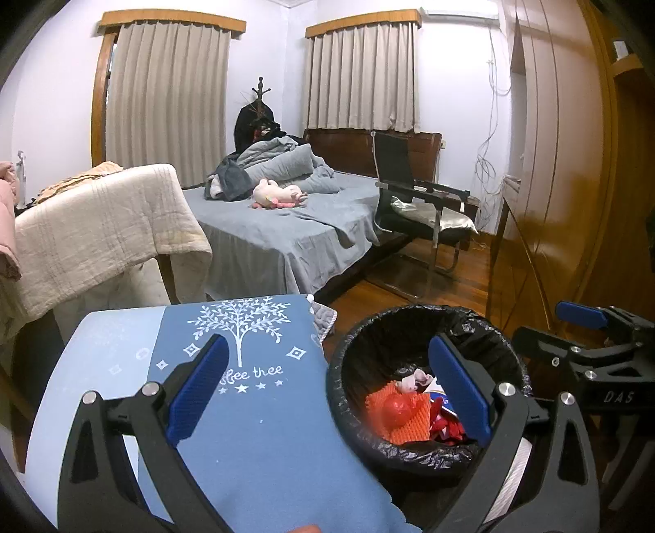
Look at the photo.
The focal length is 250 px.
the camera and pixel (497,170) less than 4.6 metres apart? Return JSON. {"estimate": true}
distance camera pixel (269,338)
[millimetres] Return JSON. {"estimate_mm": 427}
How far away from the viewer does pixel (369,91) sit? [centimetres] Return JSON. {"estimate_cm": 230.5}
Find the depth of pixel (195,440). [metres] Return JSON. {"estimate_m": 0.236}
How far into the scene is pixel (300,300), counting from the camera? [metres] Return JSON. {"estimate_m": 0.534}
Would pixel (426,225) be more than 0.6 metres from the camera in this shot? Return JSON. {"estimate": true}
